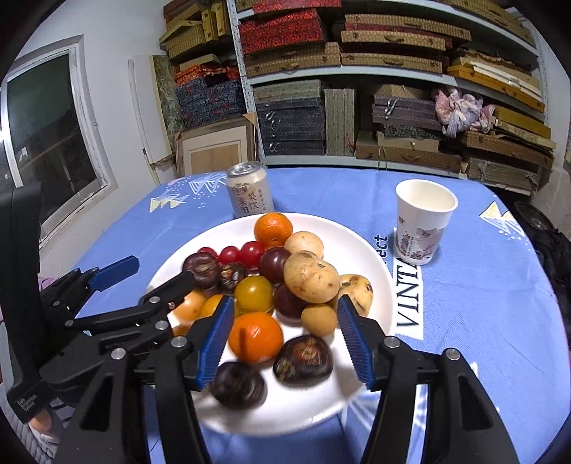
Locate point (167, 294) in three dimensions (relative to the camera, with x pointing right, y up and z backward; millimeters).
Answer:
(-77, -33, -126)

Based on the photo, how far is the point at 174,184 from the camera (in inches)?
21.64

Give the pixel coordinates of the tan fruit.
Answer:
[311, 277]

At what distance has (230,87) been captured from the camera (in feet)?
3.62

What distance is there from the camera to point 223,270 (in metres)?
0.23

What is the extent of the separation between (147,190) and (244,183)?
52.43 inches

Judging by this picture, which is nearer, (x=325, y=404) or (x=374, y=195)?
(x=325, y=404)

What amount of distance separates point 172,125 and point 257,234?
5.123ft

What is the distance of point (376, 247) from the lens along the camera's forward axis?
0.27 m

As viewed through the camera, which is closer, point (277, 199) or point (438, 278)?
point (438, 278)

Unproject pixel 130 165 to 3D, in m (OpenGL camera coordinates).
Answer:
(-1.003, 0.505, -1.080)

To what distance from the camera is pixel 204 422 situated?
0.10 meters

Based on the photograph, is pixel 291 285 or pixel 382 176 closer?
pixel 291 285

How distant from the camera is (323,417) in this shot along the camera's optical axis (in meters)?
0.10

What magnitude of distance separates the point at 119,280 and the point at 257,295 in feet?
0.44

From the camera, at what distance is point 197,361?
0.07m

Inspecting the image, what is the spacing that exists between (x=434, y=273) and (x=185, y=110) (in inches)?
68.49

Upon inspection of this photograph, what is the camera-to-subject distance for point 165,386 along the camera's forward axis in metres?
0.05
